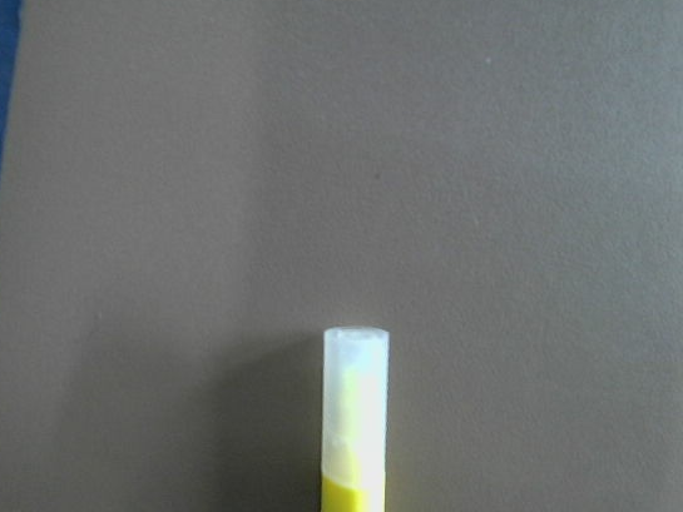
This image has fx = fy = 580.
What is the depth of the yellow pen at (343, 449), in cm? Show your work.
True size: about 1.5 cm
Opposite edges: (322, 449), (383, 450)
Size in the image = sqrt((383 - 322)^2 + (450 - 449)^2) = 61 px
Depth = focal length * true size / size in the image = 580 * 1.5 / 61 = 14.3 cm
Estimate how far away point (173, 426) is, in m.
0.148
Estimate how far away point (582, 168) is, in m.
0.143
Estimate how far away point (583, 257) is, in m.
0.145
